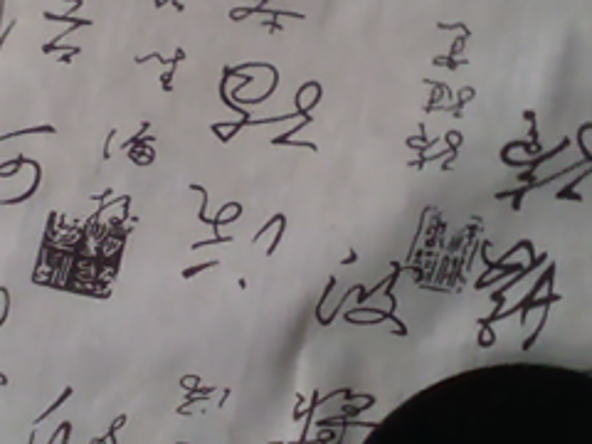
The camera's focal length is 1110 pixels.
How far is the spot at (124, 166) to the spot at (124, 297), in m? Just the number.

0.049

Report the depth value at the spot at (124, 297). Measure in m. Just the number.

0.409

depth of the spot at (124, 166)
Measure in m. Just the number.

0.412

Quick one: depth of the spot at (556, 373), in m? Just the number.

0.407

